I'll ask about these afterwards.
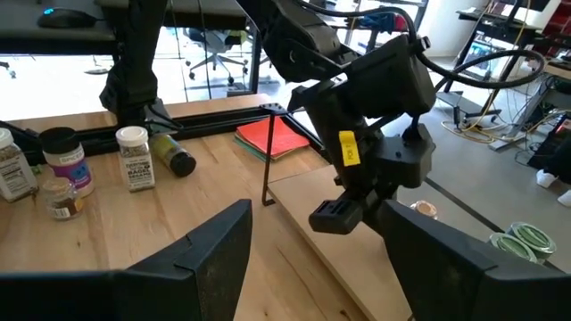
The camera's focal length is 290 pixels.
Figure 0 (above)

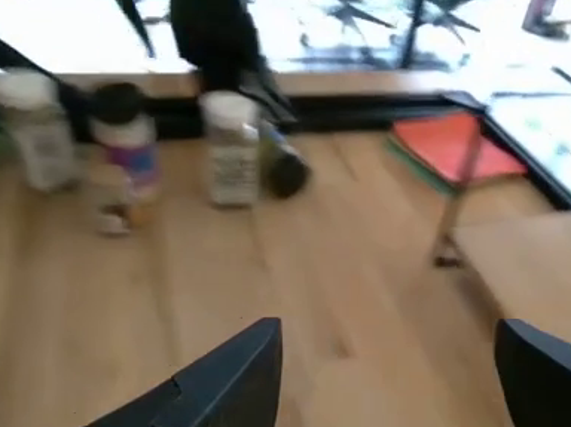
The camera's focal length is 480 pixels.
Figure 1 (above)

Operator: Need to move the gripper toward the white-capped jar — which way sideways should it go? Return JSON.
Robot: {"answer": "left"}
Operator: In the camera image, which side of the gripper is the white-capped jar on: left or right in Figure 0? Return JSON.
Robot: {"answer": "left"}
